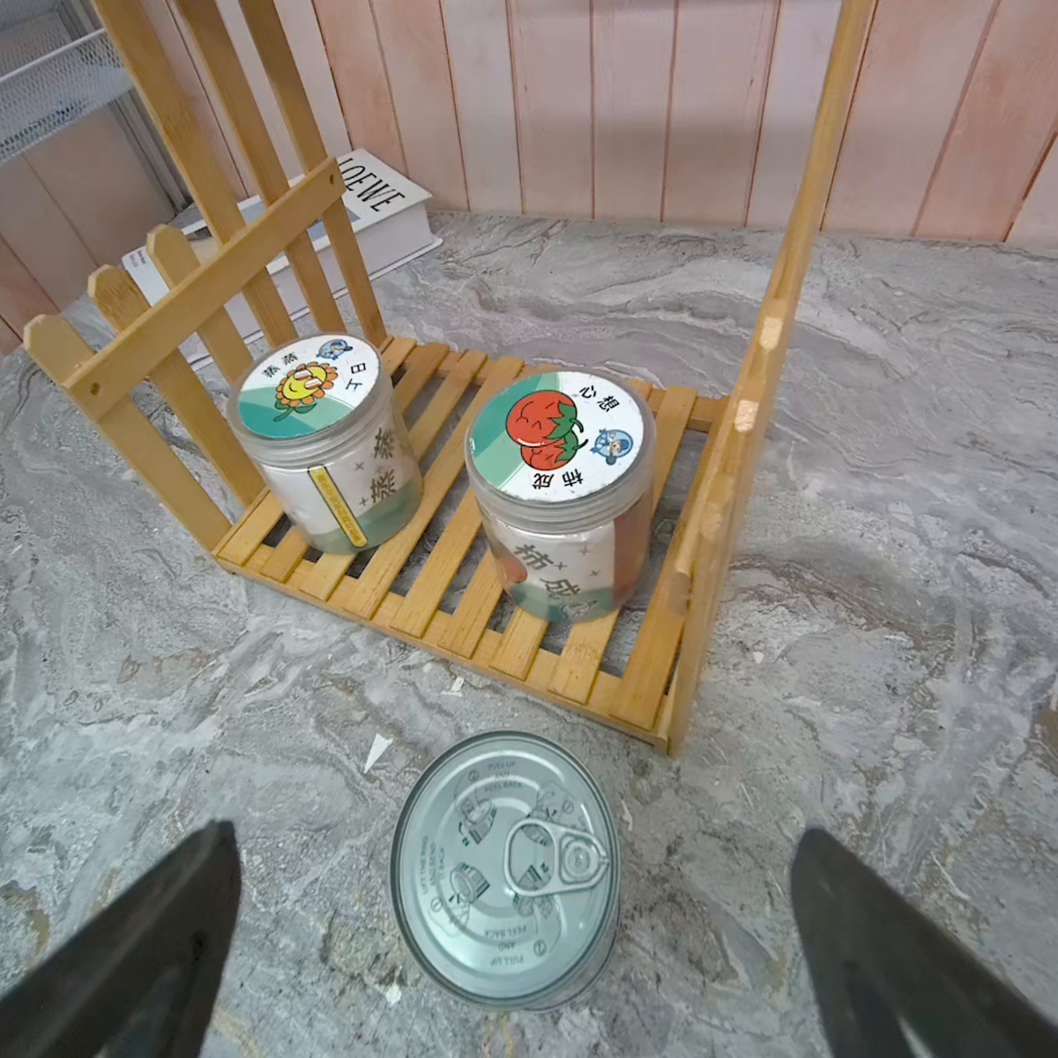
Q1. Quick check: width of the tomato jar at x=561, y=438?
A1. 7.4 centimeters

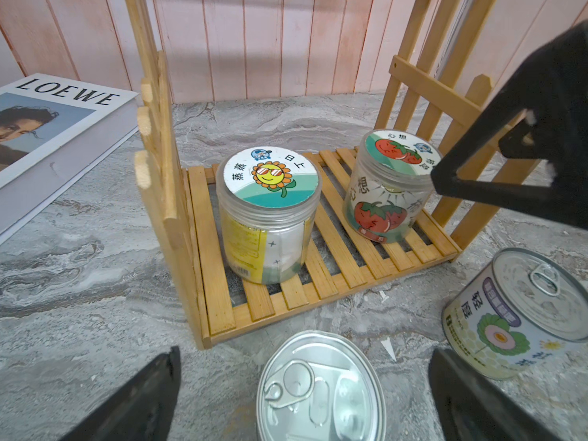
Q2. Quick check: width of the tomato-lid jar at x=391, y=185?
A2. 7.5 centimeters

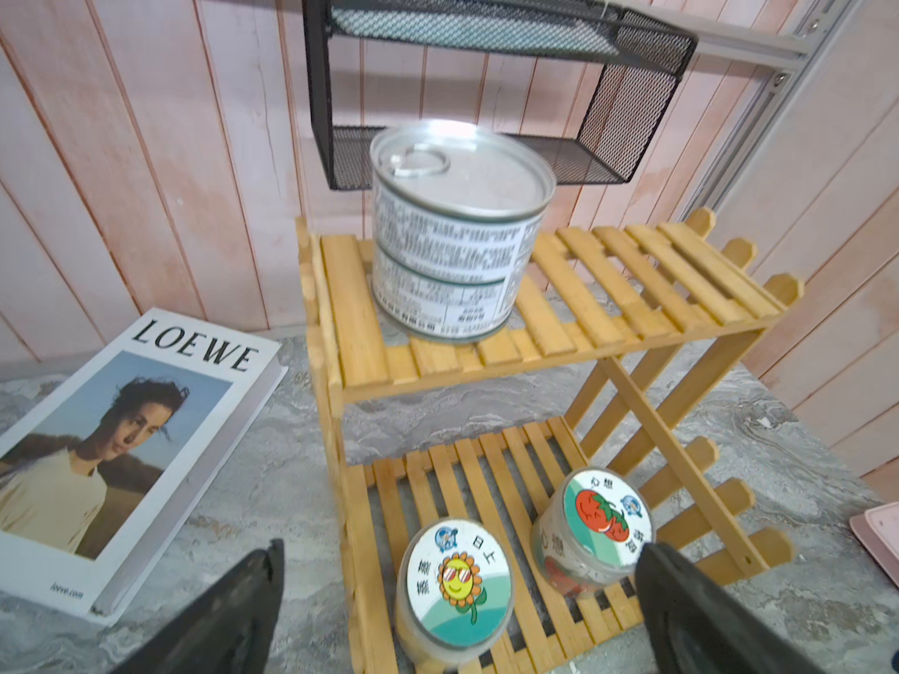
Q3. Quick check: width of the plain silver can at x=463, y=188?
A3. 6.5 centimeters

